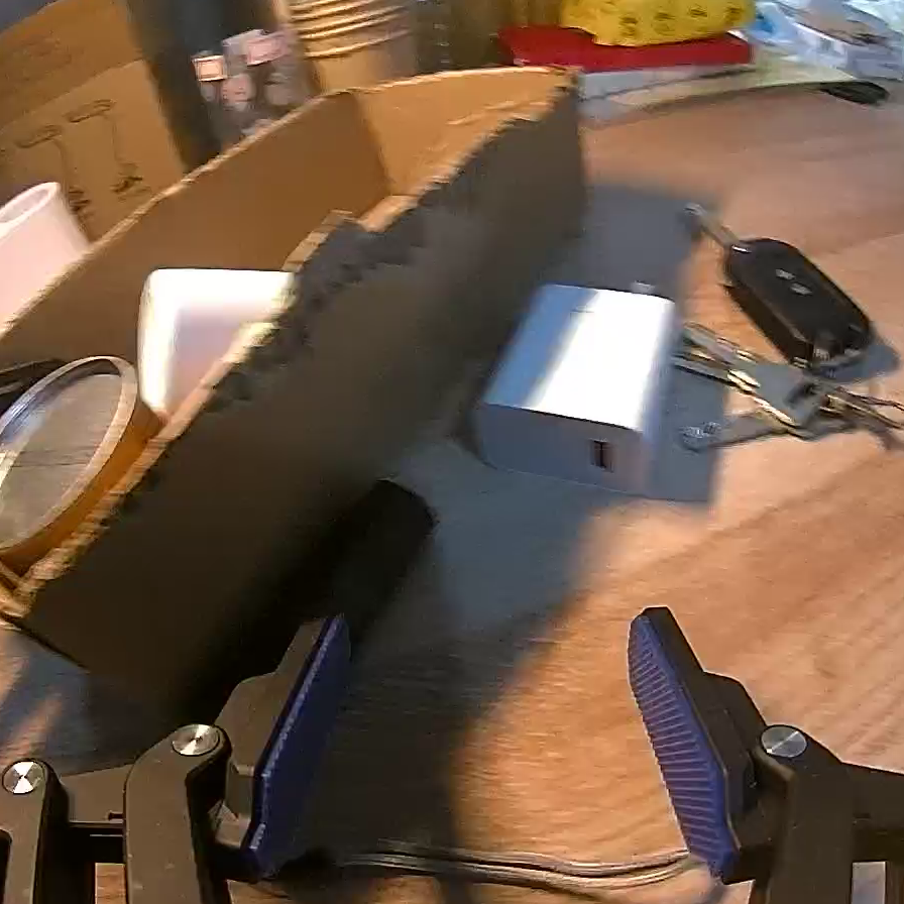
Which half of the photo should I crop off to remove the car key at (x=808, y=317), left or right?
right
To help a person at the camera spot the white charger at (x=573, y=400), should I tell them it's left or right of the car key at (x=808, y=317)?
left
